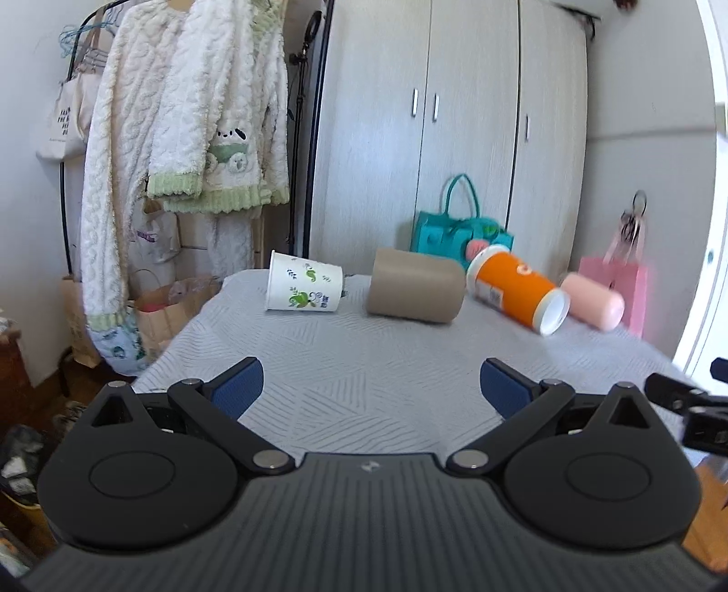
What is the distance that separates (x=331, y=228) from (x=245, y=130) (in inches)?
17.98

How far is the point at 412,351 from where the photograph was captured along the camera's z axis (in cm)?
31.7

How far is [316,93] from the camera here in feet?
2.955

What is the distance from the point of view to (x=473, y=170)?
107.0 cm

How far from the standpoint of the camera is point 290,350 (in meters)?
0.295

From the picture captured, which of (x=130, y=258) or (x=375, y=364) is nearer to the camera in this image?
(x=375, y=364)

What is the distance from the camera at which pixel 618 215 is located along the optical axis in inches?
37.29

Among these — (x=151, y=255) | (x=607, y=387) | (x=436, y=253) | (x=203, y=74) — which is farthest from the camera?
(x=151, y=255)

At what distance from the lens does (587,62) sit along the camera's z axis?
98.8cm

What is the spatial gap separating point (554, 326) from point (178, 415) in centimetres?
42.1

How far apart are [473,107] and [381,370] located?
1.037 m

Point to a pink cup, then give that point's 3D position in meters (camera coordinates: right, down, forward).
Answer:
[594, 301], at (0.322, 0.029, 0.406)

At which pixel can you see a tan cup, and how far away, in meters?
[415, 285], 0.358 meters

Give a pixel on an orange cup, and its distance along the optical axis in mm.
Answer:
(518, 291), 394 mm

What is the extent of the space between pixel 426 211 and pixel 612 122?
0.834 m

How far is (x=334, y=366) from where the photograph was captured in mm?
279

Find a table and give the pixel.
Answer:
(364,364)

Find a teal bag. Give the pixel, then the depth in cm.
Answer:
[459, 232], 91.6 cm

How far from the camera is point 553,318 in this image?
1.230 ft

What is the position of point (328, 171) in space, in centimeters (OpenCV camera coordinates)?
(-12.5, -34.3, 102.5)

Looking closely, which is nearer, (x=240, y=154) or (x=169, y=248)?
(x=240, y=154)

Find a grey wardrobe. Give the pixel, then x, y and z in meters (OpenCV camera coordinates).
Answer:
(455, 136), at (0.288, -0.478, 1.028)

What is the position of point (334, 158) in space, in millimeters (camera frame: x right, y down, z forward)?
(-105, -385, 1013)
